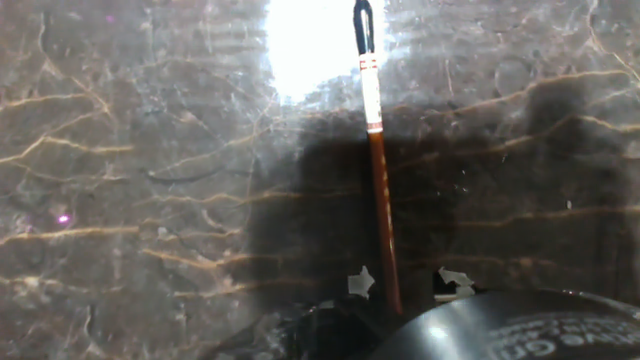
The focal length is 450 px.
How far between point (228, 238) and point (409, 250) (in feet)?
0.308

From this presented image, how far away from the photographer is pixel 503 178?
0.228 metres

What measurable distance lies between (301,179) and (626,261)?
0.573 ft

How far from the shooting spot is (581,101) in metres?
0.221

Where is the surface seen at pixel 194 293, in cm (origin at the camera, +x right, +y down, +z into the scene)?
(-7.0, 5.8, 23.9)

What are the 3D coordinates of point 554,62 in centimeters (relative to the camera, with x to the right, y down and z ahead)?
(10.9, -5.8, 21.8)

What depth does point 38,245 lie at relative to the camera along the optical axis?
0.234 m

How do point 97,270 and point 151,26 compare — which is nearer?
point 151,26

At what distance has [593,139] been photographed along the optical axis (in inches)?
8.84

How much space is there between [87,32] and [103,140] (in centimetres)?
5.1

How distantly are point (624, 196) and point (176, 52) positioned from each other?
23.3 centimetres

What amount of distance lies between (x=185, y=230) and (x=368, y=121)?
0.355ft

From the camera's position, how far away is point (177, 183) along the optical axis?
22.7 cm

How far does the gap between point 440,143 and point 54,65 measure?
190mm

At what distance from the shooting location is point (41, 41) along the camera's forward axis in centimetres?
21.4

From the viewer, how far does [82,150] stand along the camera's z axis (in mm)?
224

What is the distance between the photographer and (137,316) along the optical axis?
0.242 m

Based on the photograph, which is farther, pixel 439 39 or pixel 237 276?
pixel 237 276

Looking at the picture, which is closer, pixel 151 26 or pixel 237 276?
pixel 151 26

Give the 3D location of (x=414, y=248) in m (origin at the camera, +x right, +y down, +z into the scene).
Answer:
(0.046, 0.034, 0.235)

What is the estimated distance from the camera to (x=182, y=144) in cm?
22.4
